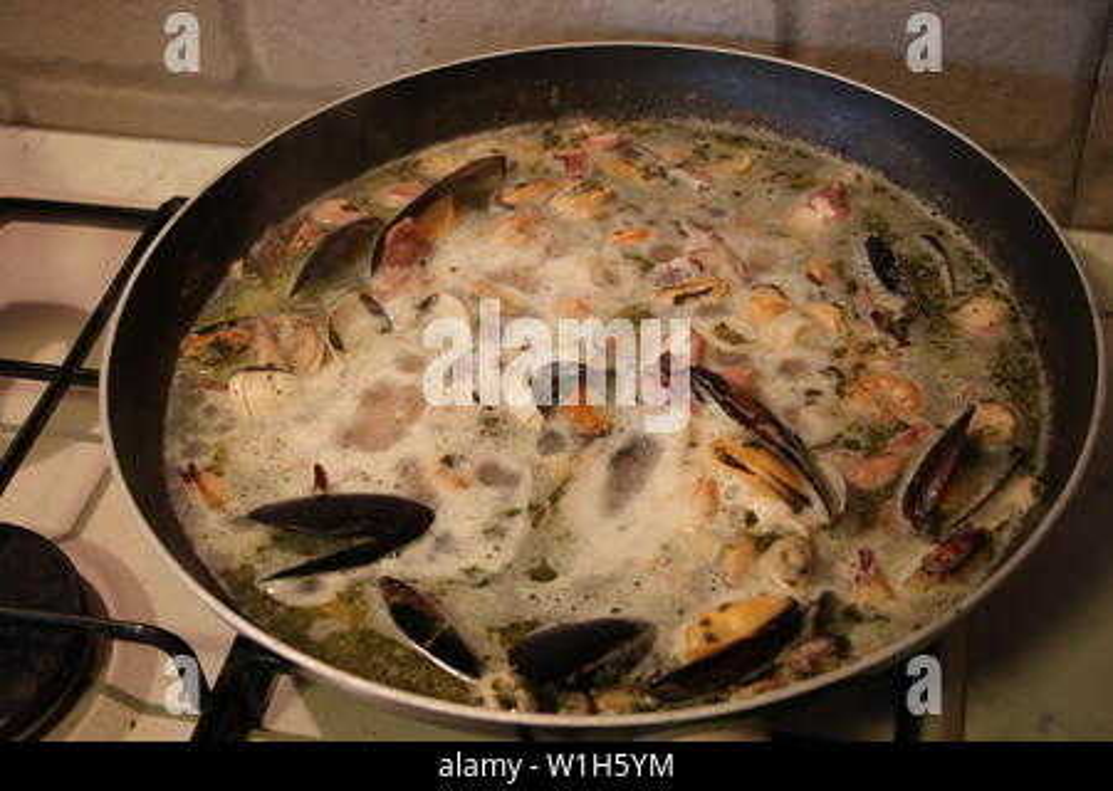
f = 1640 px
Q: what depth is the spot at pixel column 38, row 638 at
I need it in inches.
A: The spot at pixel column 38, row 638 sits about 18.6 inches away.
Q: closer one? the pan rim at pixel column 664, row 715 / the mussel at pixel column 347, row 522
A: That's the pan rim.
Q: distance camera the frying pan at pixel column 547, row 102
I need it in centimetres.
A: I'd say 61.3 centimetres.
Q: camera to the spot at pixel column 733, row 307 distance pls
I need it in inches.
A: Somewhere near 21.2 inches.
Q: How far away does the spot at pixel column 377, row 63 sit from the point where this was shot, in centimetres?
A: Around 63.8 centimetres.
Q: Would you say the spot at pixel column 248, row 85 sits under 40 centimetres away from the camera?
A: no
